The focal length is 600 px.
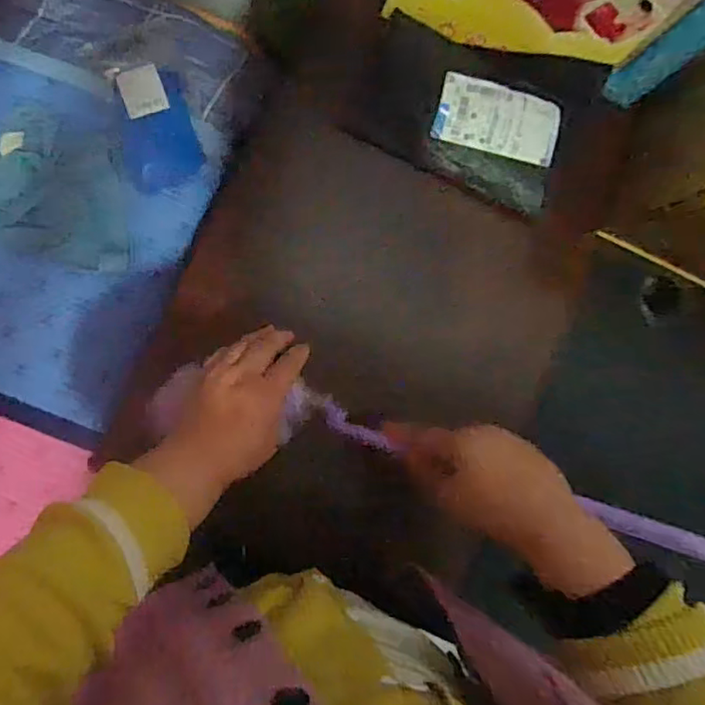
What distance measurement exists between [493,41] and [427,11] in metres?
0.08

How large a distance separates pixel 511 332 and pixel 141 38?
0.62 m

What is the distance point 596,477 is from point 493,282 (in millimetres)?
406

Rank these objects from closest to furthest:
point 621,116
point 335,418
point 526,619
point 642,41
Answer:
1. point 526,619
2. point 335,418
3. point 642,41
4. point 621,116

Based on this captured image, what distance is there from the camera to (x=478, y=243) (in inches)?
29.04

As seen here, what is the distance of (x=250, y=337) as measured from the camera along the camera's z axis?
0.53m

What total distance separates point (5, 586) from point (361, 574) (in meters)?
0.48

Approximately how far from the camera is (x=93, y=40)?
0.75m

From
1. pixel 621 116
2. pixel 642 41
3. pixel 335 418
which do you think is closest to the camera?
pixel 335 418

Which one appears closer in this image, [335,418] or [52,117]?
[335,418]

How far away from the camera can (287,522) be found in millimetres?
756

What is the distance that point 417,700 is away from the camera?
315mm

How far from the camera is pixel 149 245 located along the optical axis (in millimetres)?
760

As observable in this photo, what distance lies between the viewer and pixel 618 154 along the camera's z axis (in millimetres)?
734

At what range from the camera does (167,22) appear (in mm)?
766

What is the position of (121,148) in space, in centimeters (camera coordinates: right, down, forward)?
(-31.5, -27.8, 74.7)

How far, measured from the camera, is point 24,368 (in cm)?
74.7

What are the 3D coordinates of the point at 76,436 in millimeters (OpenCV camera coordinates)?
(-374, 112, 758)

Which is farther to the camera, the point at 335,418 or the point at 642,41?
the point at 642,41

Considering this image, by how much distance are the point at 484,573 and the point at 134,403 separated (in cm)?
36.9

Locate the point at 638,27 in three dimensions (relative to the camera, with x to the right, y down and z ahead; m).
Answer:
(0.269, -0.319, 0.619)

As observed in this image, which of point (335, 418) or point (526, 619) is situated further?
point (335, 418)

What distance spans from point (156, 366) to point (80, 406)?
0.712 ft
